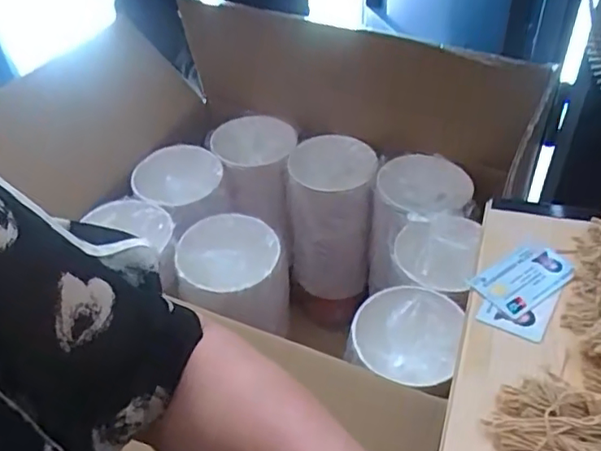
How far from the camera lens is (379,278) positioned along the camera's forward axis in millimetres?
1156

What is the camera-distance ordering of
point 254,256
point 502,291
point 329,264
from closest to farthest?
point 502,291
point 254,256
point 329,264

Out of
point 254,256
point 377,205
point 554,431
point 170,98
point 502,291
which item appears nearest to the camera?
point 554,431

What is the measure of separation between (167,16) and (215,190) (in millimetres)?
403

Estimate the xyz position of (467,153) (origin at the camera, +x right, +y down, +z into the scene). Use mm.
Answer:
(311, -134, 1072)

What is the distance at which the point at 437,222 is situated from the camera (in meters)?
0.98

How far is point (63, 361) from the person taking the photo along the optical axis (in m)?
0.32

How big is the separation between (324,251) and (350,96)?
316 mm

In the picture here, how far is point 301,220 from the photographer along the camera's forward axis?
116.2cm

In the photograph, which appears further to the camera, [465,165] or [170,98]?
[170,98]

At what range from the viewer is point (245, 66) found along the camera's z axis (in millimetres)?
1182

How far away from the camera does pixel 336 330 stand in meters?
1.31

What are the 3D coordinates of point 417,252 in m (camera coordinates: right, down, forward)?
(0.199, 0.046, 0.980)

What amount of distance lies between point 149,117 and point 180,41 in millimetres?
240

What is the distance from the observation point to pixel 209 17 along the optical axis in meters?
1.13

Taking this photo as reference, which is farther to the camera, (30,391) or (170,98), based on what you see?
(170,98)

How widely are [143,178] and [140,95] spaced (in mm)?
354

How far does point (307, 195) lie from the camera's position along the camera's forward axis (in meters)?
1.10

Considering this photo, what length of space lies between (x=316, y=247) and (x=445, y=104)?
0.39 metres

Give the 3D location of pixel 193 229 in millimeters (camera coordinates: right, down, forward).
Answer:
(-185, 8, 1025)

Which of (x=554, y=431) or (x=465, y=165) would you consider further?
(x=465, y=165)

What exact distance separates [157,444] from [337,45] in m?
0.82

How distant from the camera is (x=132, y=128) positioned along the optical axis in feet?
4.67
